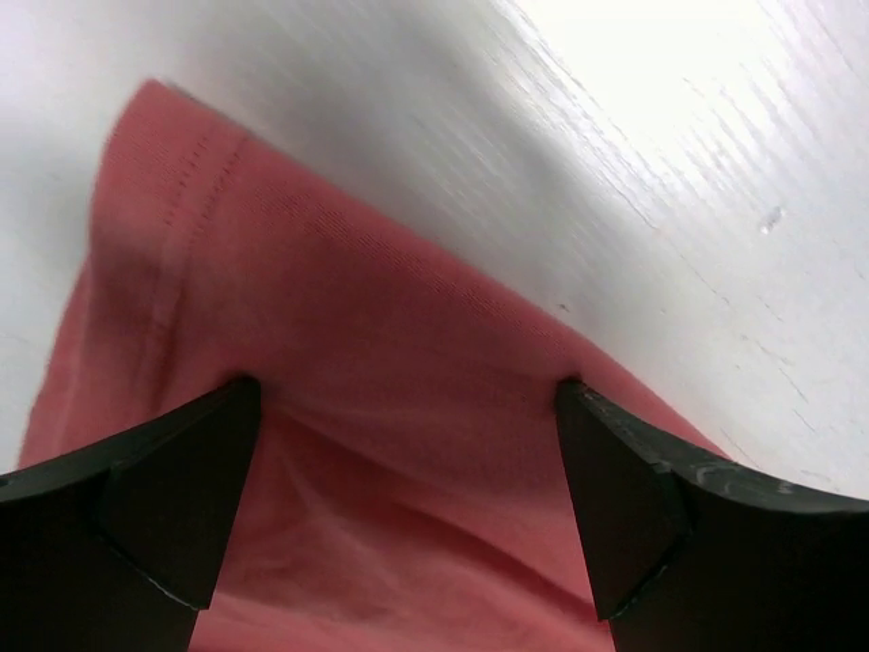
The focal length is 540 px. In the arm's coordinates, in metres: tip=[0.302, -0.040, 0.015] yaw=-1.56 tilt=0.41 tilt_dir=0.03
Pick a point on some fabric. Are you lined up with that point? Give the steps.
Fabric: at (405, 523)
Where the gripper would land: (405, 391)
Error right in the image ≈ 0.001 m
Error up in the image ≈ -0.045 m
Image right, in the arm's axes = (cos(yaw), sin(yaw)) = (cos(-1.56), sin(-1.56)) = (0.011, -1.000)
Image up, in the arm's axes = (-sin(yaw), cos(yaw)) = (1.000, 0.011)
Move = error right × image right + error up × image up = 0.001 × (0.011, -1.000) + (-0.045) × (1.000, 0.011) = (-0.045, -0.001) m
New position = tip + move = (0.302, -0.040) + (-0.045, -0.001) = (0.257, -0.041) m
Distance to move = √((-0.045)² + (-0.001)²) = 0.045 m
Lined up (within 0.02 m)? 0.045 ≥ 0.02, so no
